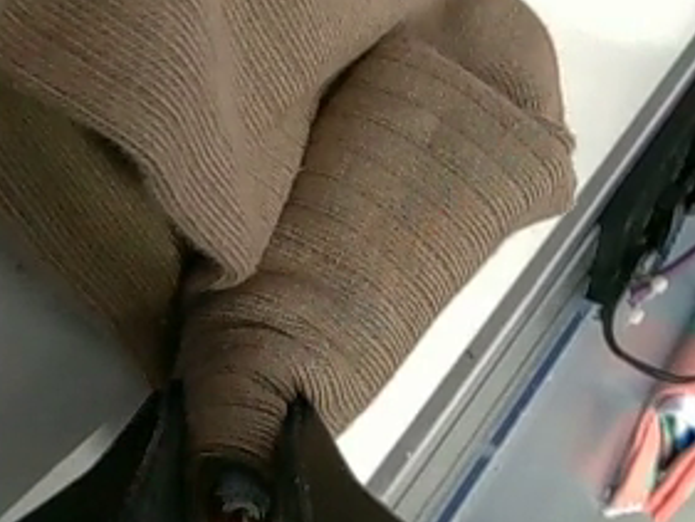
How far away from the viewer does pixel (337, 374) sit in inches?
Answer:
5.7 inches
Work out how far pixel (226, 270) is from the camera's viewpoint. Use inches.
Answer:
5.3 inches
Kindly provide the distance between pixel (478, 518) and pixel (45, 436). Use inches.
Answer:
11.5 inches
In terms of distance to the camera, which is greater: pixel (335, 493) or pixel (542, 13)?
Answer:
pixel (542, 13)
